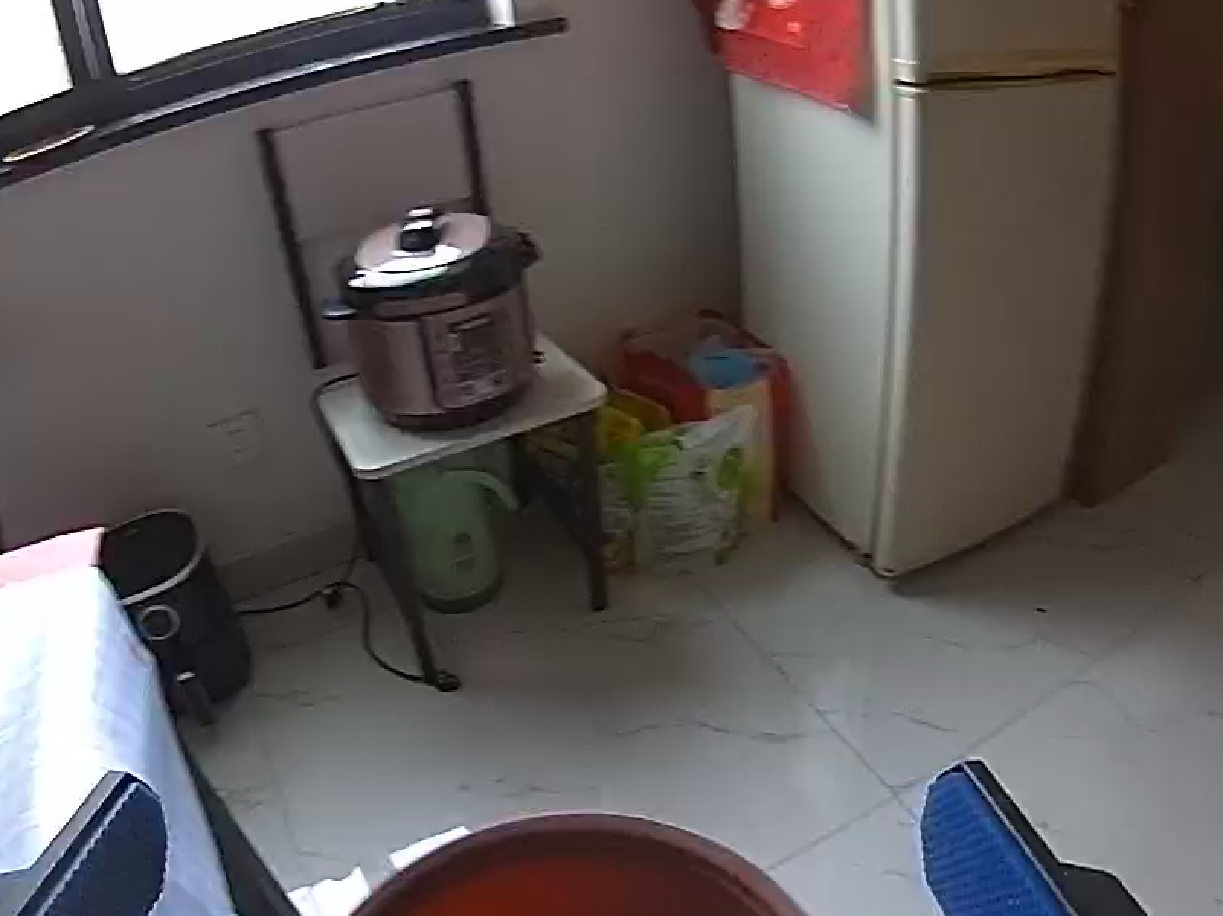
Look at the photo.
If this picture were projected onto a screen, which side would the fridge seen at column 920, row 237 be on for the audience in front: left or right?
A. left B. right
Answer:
B
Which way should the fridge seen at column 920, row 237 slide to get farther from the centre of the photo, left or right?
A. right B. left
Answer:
A
